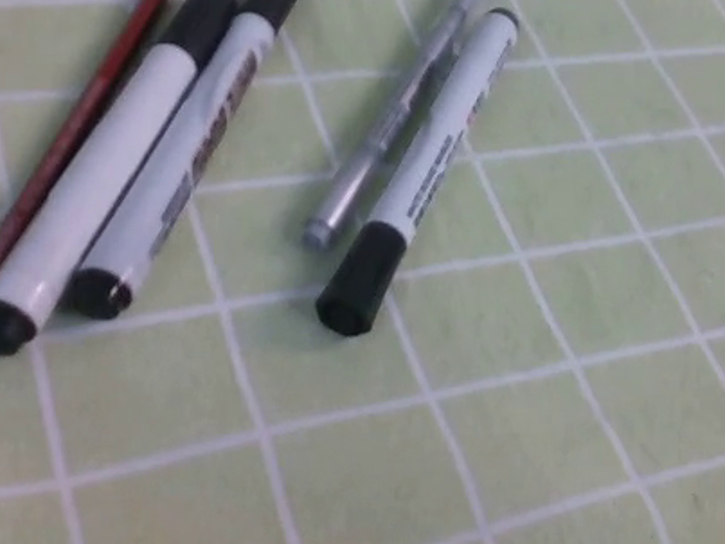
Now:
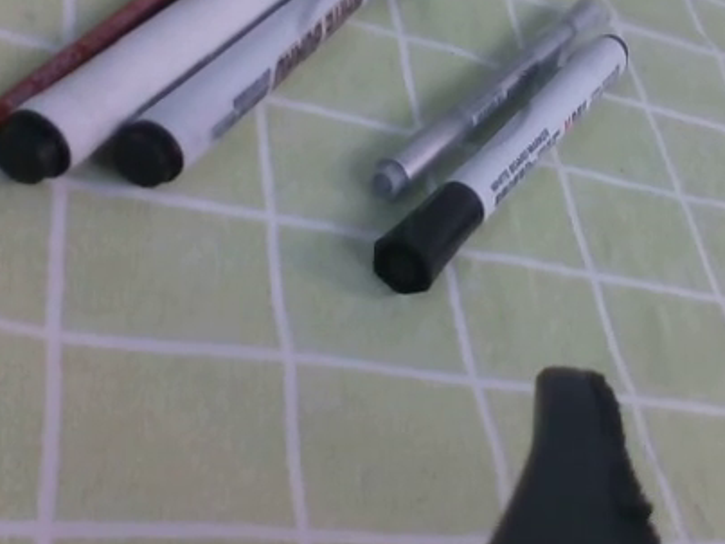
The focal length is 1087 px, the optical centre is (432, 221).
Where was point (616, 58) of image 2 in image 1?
[505, 33]
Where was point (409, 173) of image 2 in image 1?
[332, 224]
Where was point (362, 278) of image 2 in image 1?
[313, 333]
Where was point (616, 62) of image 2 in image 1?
[506, 37]
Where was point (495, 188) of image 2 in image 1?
[411, 214]
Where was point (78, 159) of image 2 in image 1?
[42, 322]
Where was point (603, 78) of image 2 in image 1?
[496, 59]
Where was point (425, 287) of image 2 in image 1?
[367, 328]
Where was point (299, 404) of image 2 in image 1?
[281, 471]
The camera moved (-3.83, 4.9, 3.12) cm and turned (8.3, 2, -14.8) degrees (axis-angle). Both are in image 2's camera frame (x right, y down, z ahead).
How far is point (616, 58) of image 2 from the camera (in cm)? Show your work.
Same point in image 1: (505, 33)
Lens distortion: small
Corrected for the turn = (505, 33) rotated by (-8.3, -2, 14.8) degrees = (491, 210)
Shift in y = 210 − 58 = 152 px
Pixels from centre = 210 − 221 = -11 px
Depth = (focal length × move down − pixels from centre × move ahead) / shift = (1087 × 4.9 − (-11) × 3.12) / 152 = (5326.3 − (-34.32)) / 152 = 5360.62 / 152 = 35.3 cm
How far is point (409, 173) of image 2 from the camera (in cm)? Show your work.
Same point in image 1: (332, 224)
Lens distortion: small
Corrected for the turn = (332, 224) rotated by (-8.3, -2, 14.8) degrees = (275, 350)
Shift in y = 350 − 173 = 177 px
Pixels from centre = 350 − 221 = 129 px
Depth = (focal length × move down − pixels from centre × move ahead) / shift = (1087 × 4.9 − 129 × 3.12) / 177 = (5326.3 − 402.48) / 177 = 4923.82 / 177 = 27.8 cm
